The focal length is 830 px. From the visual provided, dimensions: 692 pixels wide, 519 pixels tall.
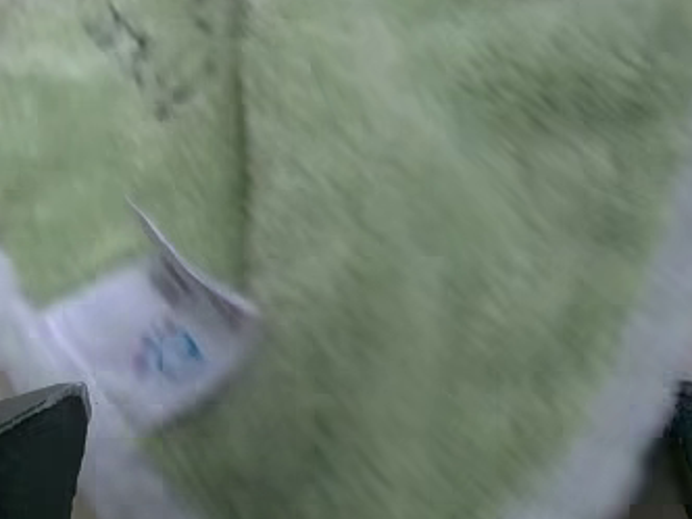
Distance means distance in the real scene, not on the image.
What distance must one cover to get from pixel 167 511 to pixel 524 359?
4.7 centimetres

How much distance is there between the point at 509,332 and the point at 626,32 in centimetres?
4.2

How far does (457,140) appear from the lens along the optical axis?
109 millimetres

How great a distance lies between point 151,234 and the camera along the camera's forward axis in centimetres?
11.9

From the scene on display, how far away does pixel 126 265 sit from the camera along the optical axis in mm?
118

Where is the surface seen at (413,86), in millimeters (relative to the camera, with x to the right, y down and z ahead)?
(9, -23, 112)

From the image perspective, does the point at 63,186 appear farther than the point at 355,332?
Yes

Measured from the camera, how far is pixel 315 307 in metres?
0.10

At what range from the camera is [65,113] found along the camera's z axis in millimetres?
129

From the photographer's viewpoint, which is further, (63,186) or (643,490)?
(63,186)

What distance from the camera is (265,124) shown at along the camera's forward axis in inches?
4.29

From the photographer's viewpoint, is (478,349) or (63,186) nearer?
(478,349)

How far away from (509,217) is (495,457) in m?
0.03

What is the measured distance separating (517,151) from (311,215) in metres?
0.03

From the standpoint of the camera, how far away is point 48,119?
0.13m

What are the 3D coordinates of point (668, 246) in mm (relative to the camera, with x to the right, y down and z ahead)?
(37, -1, 96)

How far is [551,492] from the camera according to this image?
0.09 metres

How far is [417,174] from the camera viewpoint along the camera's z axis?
0.10 meters

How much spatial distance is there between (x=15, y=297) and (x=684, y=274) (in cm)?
8.9

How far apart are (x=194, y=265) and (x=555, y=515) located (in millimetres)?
58

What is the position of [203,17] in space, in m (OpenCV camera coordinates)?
(-0.024, -0.040, 0.140)
